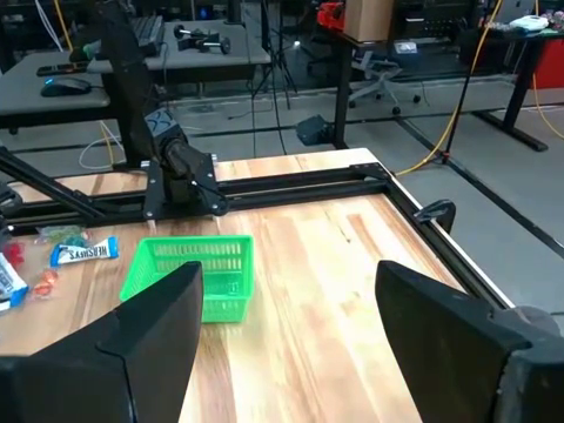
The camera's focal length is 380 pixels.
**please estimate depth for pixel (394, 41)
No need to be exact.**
83 in.

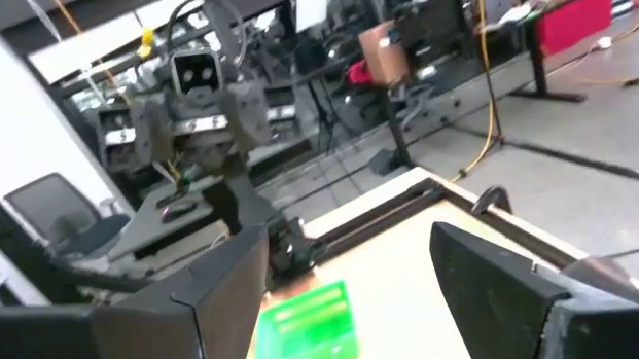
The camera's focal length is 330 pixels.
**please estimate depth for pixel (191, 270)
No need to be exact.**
3 in.

